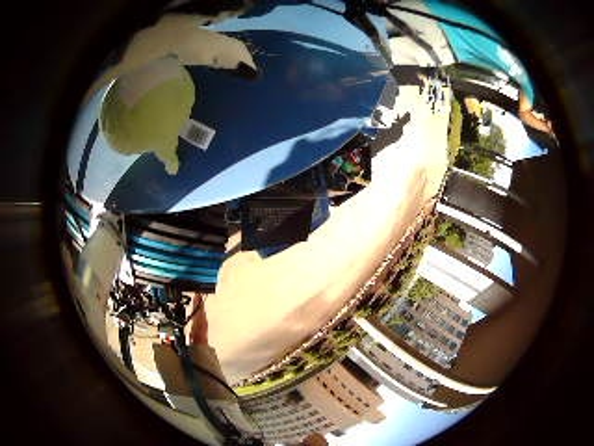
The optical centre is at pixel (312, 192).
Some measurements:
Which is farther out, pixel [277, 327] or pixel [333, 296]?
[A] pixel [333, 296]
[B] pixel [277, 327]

[A]

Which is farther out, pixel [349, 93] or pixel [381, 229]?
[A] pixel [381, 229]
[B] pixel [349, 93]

[A]

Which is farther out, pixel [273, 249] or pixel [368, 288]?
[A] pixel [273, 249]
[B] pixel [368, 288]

[B]

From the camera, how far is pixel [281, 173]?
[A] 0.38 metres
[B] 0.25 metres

[B]

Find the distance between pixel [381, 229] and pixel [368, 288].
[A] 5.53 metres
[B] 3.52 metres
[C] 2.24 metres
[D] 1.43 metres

[C]

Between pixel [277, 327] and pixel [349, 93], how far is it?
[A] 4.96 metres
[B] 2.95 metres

[B]

